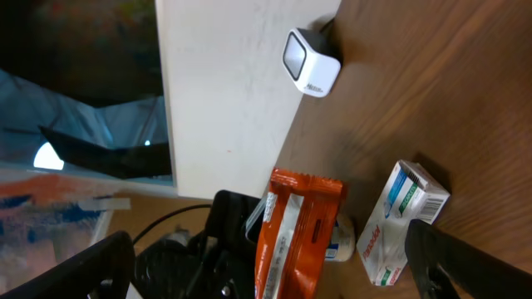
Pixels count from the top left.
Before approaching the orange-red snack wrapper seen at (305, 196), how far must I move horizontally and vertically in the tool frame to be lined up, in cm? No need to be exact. 3 cm right; 3 cm down
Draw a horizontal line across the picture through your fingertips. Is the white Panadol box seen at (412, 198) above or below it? above
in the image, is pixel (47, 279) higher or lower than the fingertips lower
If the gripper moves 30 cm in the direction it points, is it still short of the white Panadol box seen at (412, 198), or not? nope
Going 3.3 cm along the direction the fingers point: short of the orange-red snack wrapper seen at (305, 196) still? yep
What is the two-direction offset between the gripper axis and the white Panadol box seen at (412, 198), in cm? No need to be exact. 13 cm right; 7 cm down
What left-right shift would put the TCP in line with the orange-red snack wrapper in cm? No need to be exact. 3 cm right
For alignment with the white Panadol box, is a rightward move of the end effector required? yep
